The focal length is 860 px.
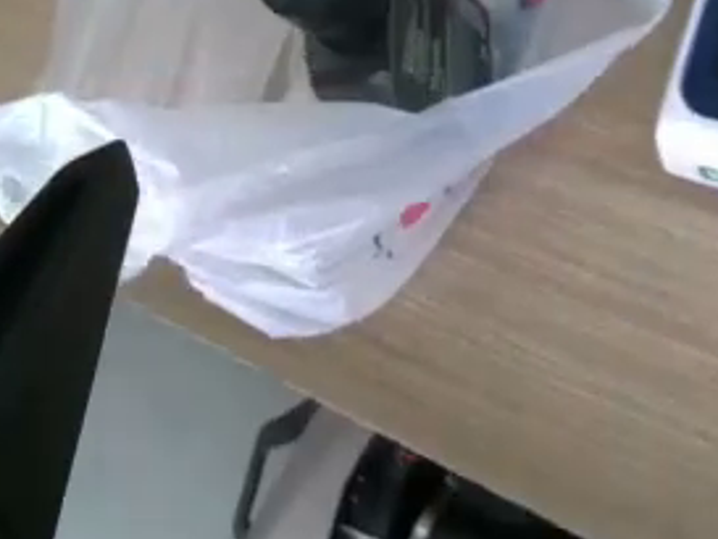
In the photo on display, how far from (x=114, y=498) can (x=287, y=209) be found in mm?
1174

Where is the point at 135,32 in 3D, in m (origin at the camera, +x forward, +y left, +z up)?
(0.368, 0.096, 0.102)

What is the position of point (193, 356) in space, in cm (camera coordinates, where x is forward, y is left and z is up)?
(132.3, 24.7, -12.8)

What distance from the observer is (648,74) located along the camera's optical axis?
13.62 inches

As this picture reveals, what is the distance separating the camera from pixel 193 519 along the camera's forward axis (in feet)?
4.283

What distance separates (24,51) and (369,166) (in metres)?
0.283

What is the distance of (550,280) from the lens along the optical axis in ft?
1.170

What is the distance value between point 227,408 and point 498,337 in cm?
97.3

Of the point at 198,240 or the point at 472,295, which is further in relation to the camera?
the point at 472,295

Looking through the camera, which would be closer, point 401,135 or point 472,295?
point 401,135

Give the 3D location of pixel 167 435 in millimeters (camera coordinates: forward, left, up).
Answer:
(1329, 286, -246)

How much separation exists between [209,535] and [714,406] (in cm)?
108.2

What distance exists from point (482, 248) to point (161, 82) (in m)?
0.160

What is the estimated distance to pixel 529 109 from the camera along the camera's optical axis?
0.316 meters

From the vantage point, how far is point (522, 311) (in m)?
0.361

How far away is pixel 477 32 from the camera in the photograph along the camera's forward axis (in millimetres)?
349

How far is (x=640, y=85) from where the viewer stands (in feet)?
1.139

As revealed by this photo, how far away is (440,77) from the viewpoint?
0.320 meters

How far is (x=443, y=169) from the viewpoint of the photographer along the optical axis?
1.083 feet

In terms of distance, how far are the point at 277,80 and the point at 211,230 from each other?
135 millimetres

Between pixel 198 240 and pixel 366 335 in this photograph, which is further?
pixel 366 335
